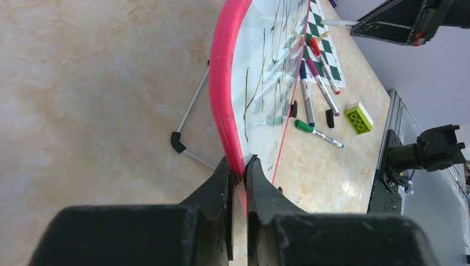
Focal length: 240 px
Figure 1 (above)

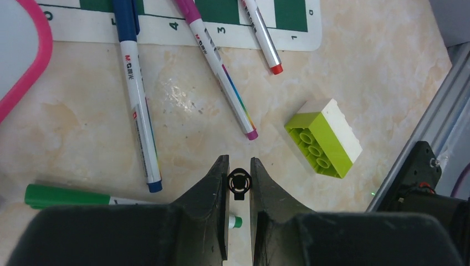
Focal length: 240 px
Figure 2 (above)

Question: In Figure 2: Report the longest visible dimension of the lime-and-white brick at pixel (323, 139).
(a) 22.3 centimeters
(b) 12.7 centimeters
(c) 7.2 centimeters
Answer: c

